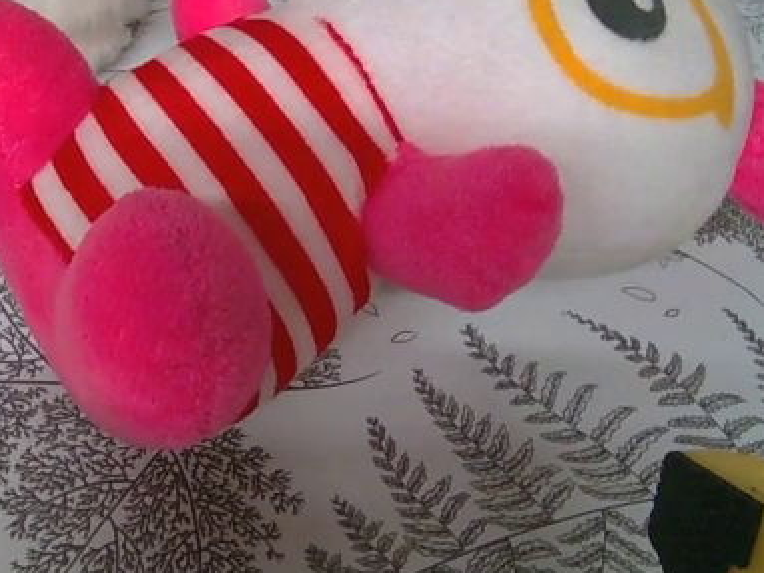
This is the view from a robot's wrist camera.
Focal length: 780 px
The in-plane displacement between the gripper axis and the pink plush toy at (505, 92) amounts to 4.7 cm to the right and 2.5 cm up.
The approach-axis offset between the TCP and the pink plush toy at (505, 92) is 8.0 cm.
